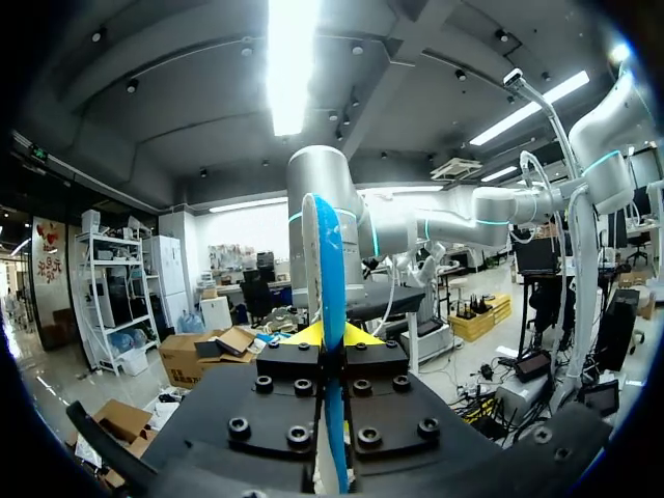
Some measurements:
What is the distance between the camera and the point at (362,102)? No need to be exact.

The distance between the camera and the point at (362,102) comes out to 2.5 metres.

depth from camera for the point at (367,129)
No need to be exact.

In camera coordinates, the point at (367,129) has a depth of 3.1 metres.

Tell me the distance between the point at (367,129) and the point at (362,102). No need to be exact.

The point at (367,129) and the point at (362,102) sit about 0.6 metres from each other.

Quick sanity check: the point at (502,348) more than 0.65 metres out from the camera? Write 1 for yes and 0 for no.

1

Guess how far the point at (270,251) is from the lens. No need to be exact.

Measured from the camera, the point at (270,251) is 4.6 metres away.

How far is it from the point at (281,314) over to the point at (502,348)? No need to be exact.

The point at (281,314) and the point at (502,348) are 2.1 metres apart.

Can you estimate how far the point at (270,251) is from the point at (338,56)? No need to be exact.

The distance separating the point at (338,56) and the point at (270,251) is roughly 3.9 metres.

